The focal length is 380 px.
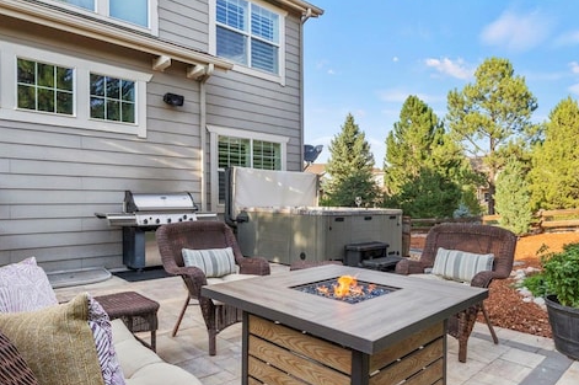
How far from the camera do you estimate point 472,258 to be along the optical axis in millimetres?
3384

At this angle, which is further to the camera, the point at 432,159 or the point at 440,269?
the point at 432,159

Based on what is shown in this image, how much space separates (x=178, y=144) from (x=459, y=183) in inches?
350

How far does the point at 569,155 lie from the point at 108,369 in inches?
600

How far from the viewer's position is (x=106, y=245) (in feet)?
19.3

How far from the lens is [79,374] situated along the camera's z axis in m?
1.03

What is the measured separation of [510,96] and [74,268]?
17185 millimetres

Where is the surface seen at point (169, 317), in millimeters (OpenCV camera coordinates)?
(-1190, 1244, 3729)

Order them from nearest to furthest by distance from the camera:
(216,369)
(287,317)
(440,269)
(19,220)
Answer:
(287,317)
(216,369)
(440,269)
(19,220)

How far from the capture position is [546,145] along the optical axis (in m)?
13.2

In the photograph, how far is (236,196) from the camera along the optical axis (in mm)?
6949

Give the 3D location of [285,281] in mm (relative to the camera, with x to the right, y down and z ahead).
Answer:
(-25, 614, 2606)

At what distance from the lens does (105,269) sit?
5.70 metres

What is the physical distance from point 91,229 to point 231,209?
90.1 inches

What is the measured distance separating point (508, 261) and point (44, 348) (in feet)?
11.2

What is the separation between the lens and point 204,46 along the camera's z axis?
282 inches

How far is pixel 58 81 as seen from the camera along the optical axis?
18.3 ft

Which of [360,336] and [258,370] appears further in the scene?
[258,370]

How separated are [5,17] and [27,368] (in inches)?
230

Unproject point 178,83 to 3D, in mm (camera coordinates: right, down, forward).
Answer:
(-1927, -1898, 6750)

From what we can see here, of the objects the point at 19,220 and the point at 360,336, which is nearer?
the point at 360,336

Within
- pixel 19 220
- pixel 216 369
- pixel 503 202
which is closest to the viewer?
pixel 216 369

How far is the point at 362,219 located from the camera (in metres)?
6.30
